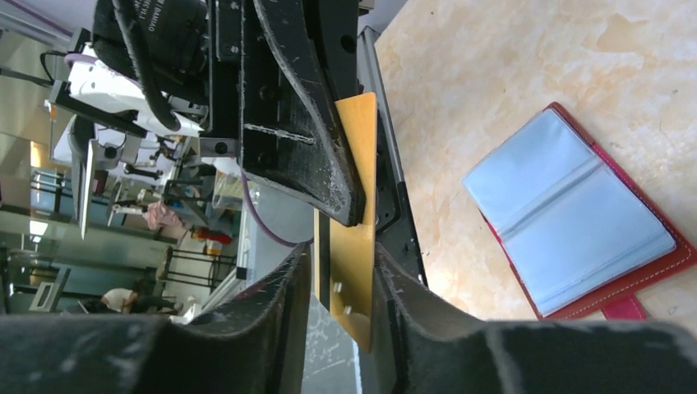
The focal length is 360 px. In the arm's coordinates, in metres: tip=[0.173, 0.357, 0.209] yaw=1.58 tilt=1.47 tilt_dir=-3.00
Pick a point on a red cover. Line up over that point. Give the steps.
Red cover: at (678, 260)
Going straight down, the gripper lands at: (339, 248)
Gap right in the picture: about 0.072 m
Gap up in the picture: about 0.014 m, ignoring height (the point only appears below the landing spot because of the viewpoint)
Picture right, in the arm's axes = (cos(yaw), sin(yaw)) = (cos(1.58), sin(1.58)) = (-0.009, 1.000)
Picture up, in the arm's axes = (-sin(yaw), cos(yaw)) = (-1.000, -0.009)
Move = gap right * picture right + gap up * picture up = 0.072 * (-0.009, 1.000) + 0.014 * (-1.000, -0.009) = (-0.015, 0.072) m
Target = tip + move = (0.173, 0.357) + (-0.015, 0.072) = (0.158, 0.429) m
Distance to move = sqrt((-0.015)^2 + 0.072^2) = 0.074 m
Lined up to begin with (within 0.02 m)? 0.074 >= 0.02, so no
